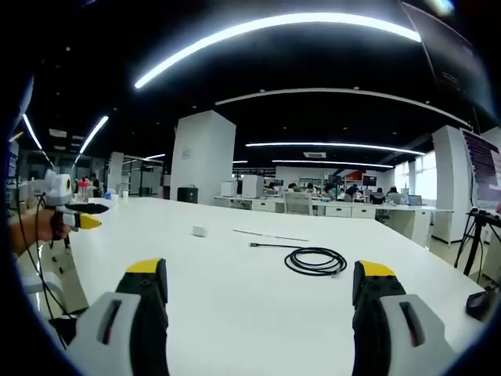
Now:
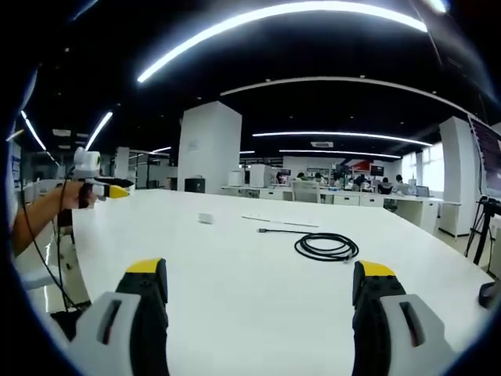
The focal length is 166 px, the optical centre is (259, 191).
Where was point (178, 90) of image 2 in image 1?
[173, 98]
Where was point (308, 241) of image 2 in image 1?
[297, 256]
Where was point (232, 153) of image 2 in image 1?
[225, 163]
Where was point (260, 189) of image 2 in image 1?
[252, 199]
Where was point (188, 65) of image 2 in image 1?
[184, 73]
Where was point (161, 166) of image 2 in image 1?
[154, 173]
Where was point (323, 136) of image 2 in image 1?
[316, 147]
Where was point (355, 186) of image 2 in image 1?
[347, 197]
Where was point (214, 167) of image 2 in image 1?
[207, 176]
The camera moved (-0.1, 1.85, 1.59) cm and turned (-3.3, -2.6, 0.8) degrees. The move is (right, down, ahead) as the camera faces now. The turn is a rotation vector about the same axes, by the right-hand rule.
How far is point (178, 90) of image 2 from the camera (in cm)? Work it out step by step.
In image 1: (173, 98)
Lens distortion: too large to triangulate
Depth ≈ 257.6 cm
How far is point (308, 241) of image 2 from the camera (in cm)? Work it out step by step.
In image 1: (297, 256)
Lens distortion: too large to triangulate
Depth ≈ 40.2 cm
